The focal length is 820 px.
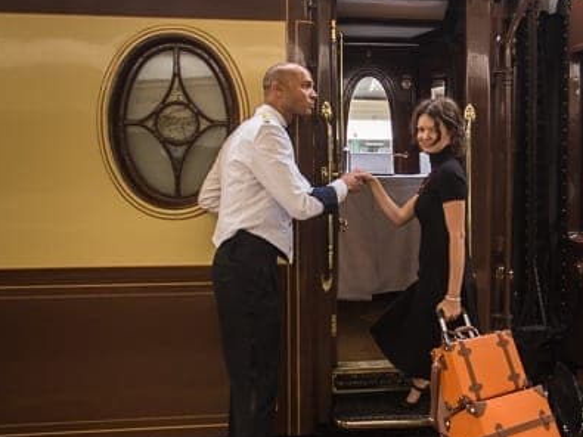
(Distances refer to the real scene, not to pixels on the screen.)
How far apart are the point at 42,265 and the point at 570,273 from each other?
311cm

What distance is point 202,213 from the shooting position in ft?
12.7

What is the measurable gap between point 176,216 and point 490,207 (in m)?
1.57

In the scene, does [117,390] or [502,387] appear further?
[117,390]

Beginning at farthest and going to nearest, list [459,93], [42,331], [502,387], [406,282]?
[406,282] > [459,93] > [42,331] > [502,387]

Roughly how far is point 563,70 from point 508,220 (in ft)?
4.63

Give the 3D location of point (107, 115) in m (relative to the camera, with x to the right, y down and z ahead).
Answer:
(-0.85, -0.47, 3.79)

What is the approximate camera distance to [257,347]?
3.44 meters

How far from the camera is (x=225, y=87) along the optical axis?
3.88 meters

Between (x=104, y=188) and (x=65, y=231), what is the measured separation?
27cm

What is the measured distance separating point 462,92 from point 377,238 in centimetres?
164

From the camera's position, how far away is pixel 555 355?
5.01 meters

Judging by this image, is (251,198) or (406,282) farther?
(406,282)

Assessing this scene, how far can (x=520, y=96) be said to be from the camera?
194 inches

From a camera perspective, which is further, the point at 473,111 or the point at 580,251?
the point at 580,251

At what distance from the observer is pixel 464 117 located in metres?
4.14

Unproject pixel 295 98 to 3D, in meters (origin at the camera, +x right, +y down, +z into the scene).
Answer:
(0.02, -0.50, 3.46)

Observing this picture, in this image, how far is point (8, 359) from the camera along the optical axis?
12.3 ft

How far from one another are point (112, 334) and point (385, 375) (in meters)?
1.56

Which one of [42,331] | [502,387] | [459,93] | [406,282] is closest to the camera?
[502,387]

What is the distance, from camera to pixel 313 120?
3978 mm

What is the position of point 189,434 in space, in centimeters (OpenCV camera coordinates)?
(-49, 104, 387)

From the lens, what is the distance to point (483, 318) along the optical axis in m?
4.13
